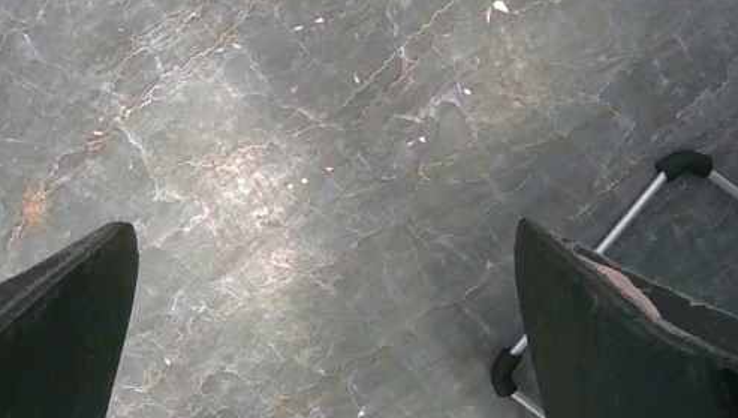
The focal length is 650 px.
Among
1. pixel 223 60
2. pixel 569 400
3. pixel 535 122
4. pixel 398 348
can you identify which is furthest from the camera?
pixel 398 348

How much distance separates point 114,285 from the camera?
131mm

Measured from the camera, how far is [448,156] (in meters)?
0.32

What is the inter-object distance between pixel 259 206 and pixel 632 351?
0.802 ft

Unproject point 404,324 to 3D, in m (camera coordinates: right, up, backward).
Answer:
(0.018, -0.059, -0.344)

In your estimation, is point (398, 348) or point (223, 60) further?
point (398, 348)

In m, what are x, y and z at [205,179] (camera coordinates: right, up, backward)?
(-0.081, 0.015, -0.314)

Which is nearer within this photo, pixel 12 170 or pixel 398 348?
pixel 12 170

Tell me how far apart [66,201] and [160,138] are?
0.190 feet

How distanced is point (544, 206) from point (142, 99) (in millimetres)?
204

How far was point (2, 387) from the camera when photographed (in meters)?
0.09

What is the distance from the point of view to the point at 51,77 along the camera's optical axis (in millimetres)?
294

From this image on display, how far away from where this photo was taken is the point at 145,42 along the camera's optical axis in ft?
0.96

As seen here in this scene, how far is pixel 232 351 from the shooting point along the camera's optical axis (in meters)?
0.34

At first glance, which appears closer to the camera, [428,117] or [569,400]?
[569,400]

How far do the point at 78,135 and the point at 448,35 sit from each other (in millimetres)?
184

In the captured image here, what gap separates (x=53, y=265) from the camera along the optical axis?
0.11m

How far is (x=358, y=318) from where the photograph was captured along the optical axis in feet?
1.12

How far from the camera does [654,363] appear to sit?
88mm

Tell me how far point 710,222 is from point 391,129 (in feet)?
0.56

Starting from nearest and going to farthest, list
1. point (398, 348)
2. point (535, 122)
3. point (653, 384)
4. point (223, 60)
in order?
point (653, 384) → point (223, 60) → point (535, 122) → point (398, 348)

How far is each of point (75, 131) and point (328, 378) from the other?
0.18 m

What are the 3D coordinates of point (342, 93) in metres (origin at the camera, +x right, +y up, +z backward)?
(-0.013, 0.055, -0.307)
